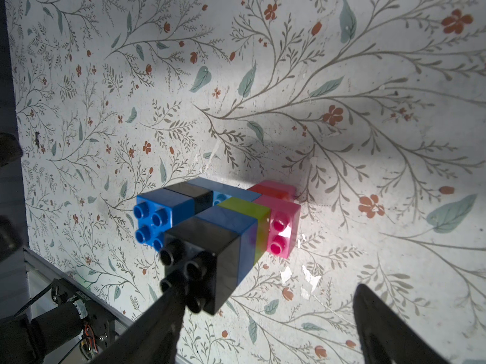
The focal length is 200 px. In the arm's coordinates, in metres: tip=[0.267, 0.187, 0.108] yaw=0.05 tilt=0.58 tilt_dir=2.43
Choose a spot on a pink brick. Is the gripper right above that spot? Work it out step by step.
Pink brick: at (285, 214)
Spot straight below the gripper: (319, 230)
Offset right in the picture ≈ -0.011 m
Offset up in the picture ≈ 0.025 m
Picture right, in the arm's axes = (cos(yaw), sin(yaw)) = (cos(0.05), sin(0.05)) = (0.999, 0.050)
Picture up, in the arm's axes = (-sin(yaw), cos(yaw)) = (-0.050, 0.999)
Move = offset right × picture right + offset up × picture up = -0.011 × (0.999, 0.050) + 0.025 × (-0.050, 0.999) = (-0.012, 0.024) m
New position = tip + move = (0.267, 0.187) + (-0.012, 0.024) = (0.255, 0.211) m
Length of the move = √((-0.012)² + 0.024²) = 0.027 m
Lined up (within 0.02 m)? 0.027 ≥ 0.02, so no
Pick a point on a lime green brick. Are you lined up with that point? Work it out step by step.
Lime green brick: at (250, 209)
Spot straight below the gripper: (319, 230)
Offset right in the picture ≈ -0.030 m
Offset up in the picture ≈ 0.029 m
Picture right, in the arm's axes = (cos(yaw), sin(yaw)) = (cos(0.05), sin(0.05)) = (0.999, 0.050)
Picture up, in the arm's axes = (-sin(yaw), cos(yaw)) = (-0.050, 0.999)
Move = offset right × picture right + offset up × picture up = -0.030 × (0.999, 0.050) + 0.029 × (-0.050, 0.999) = (-0.031, 0.027) m
New position = tip + move = (0.267, 0.187) + (-0.031, 0.027) = (0.236, 0.214) m
Length of the move = √((-0.031)² + 0.027²) = 0.041 m
Lined up (within 0.02 m)? 0.041 ≥ 0.02, so no
